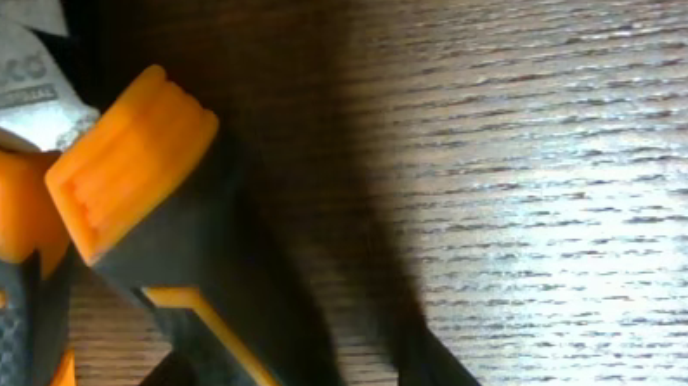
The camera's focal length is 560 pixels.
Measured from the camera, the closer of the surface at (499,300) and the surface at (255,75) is the surface at (255,75).
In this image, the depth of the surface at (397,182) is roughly 8.3 cm.
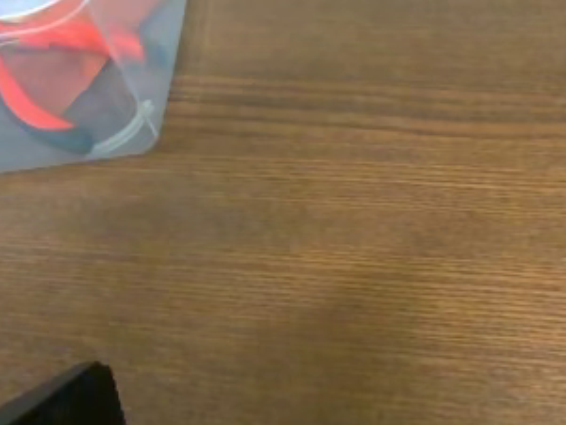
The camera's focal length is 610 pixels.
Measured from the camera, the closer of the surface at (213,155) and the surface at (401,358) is the surface at (401,358).
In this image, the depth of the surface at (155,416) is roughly 23.4 cm.
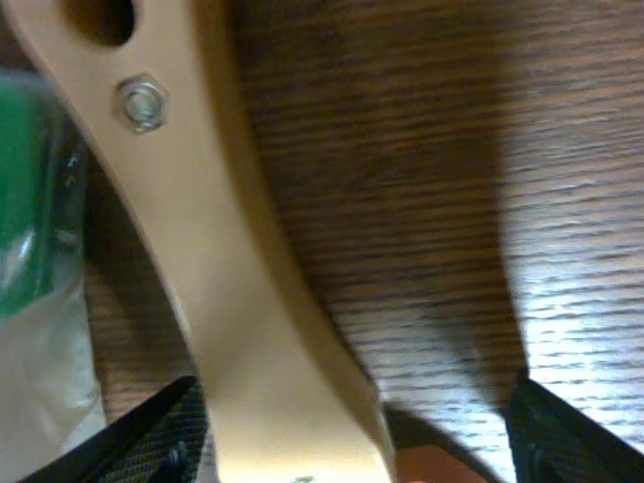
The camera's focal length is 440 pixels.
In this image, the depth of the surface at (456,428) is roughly 9.9 cm.
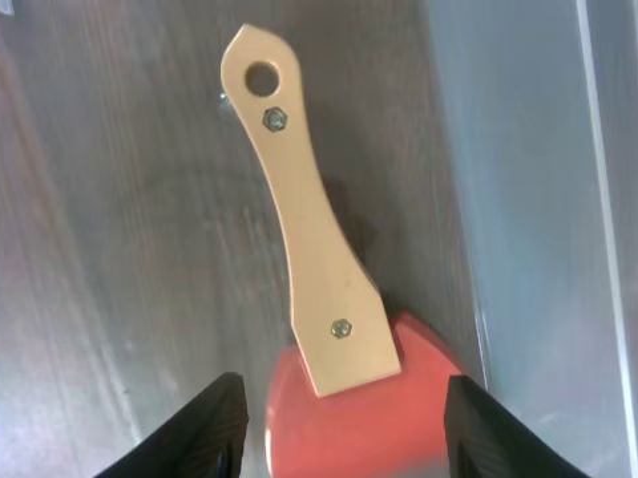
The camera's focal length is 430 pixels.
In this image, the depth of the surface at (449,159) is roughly 18.0 cm.
